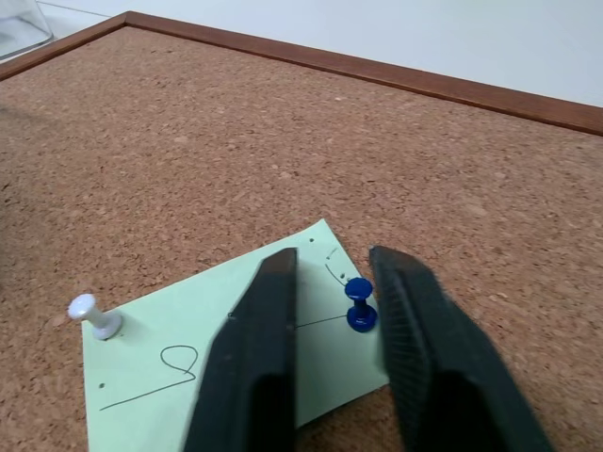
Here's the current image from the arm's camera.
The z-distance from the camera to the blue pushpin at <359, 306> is 91 mm.
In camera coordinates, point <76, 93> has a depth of 196 mm.
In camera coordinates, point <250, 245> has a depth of 116 mm.
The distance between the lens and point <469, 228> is 115 mm.
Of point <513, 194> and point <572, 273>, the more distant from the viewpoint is point <513, 194>.
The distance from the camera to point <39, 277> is 113 mm.
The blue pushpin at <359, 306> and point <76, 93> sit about 192 mm from each other.
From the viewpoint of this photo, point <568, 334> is 90 mm away.
